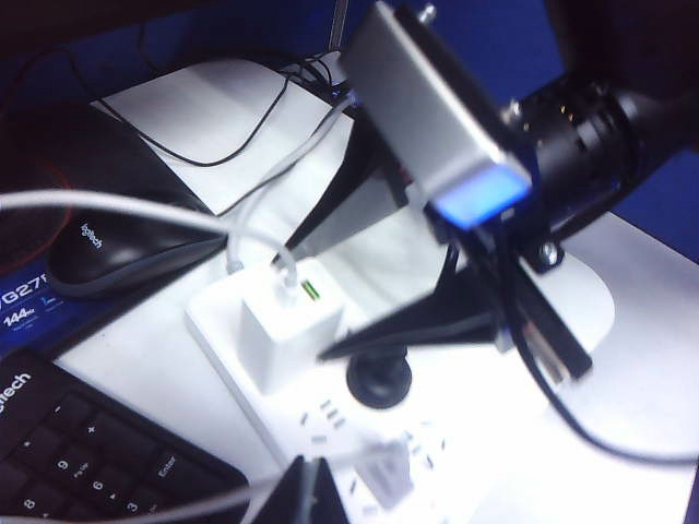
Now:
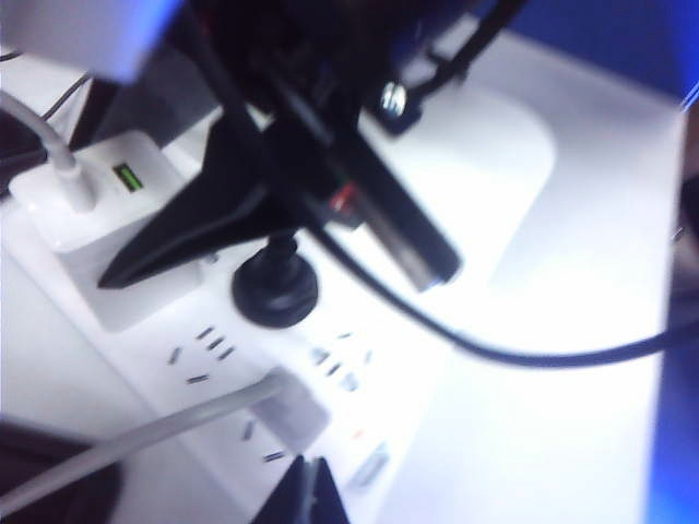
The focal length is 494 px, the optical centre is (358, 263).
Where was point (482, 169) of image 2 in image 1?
hidden
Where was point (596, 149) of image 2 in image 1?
[652, 313]
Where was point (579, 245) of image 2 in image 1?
[628, 397]
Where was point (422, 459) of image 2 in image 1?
out of view
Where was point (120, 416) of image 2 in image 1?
[254, 465]
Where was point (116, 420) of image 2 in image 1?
[250, 468]
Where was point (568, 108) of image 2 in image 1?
[630, 272]
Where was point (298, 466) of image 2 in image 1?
on the gripper
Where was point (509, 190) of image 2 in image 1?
hidden
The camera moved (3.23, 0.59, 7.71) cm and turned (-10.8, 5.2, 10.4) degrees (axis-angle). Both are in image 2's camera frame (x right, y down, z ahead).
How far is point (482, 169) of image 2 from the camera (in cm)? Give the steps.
Match in image 1: hidden, so can't triangulate
Estimated depth ≈ 32.1 cm
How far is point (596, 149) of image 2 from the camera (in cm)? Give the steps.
Match in image 1: (652, 313)
Lens distortion: small
Without the rotation = (652, 313) rotated by (10.8, -5.2, -10.4) degrees = (592, 172)
Shift in y = 172 − 149 = 23 px
Pixels from centre = 172 − 263 = -91 px
Depth = (focal length × move down − pixels from centre × move ahead) / shift = (494 × 0.59 − (-91) × 7.71) / 23 = (291.46 − (-701.61)) / 23 = 993.07 / 23 = 43.2 cm
